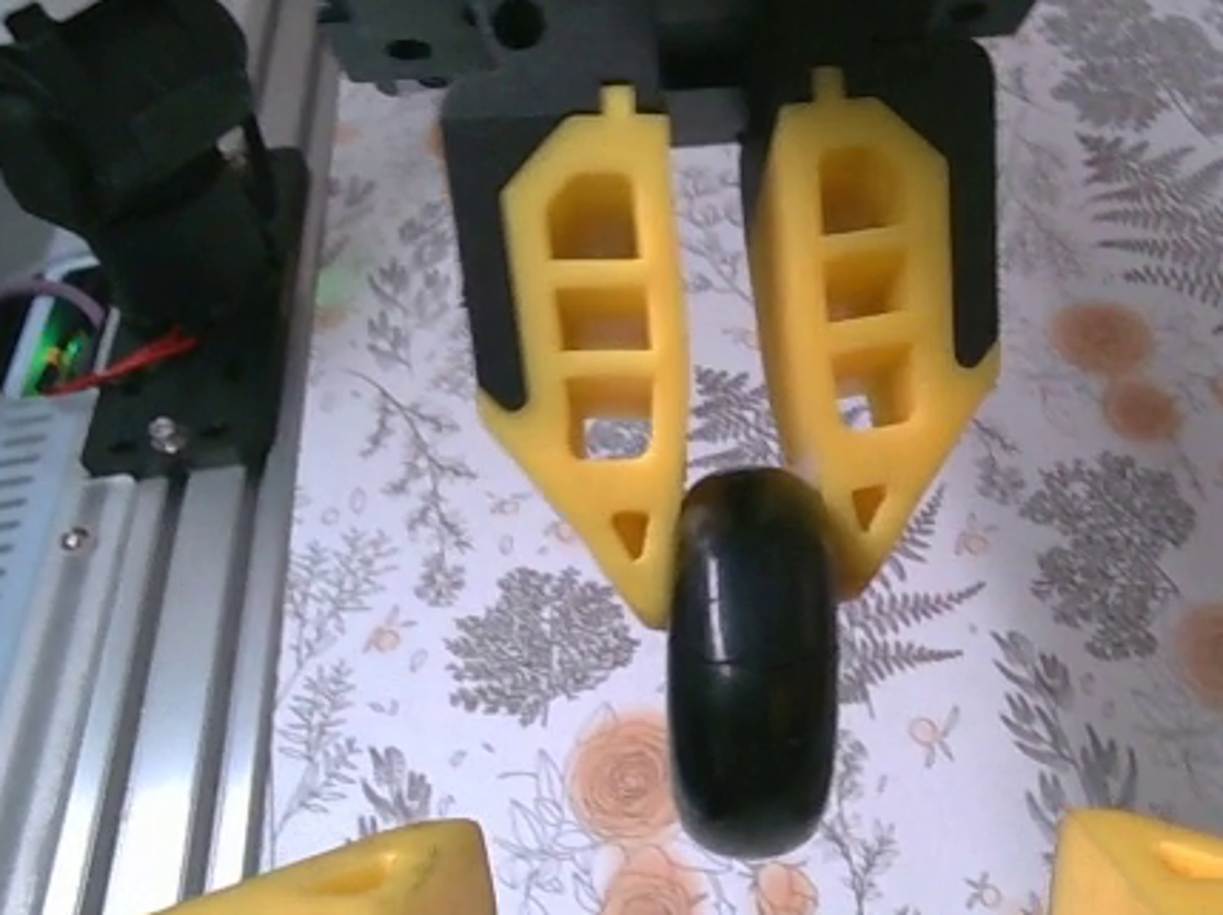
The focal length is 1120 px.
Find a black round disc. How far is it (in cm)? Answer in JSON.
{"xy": [754, 622], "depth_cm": 12.5}
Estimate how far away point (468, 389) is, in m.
0.450
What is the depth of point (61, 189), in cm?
39.6
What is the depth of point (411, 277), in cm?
49.5
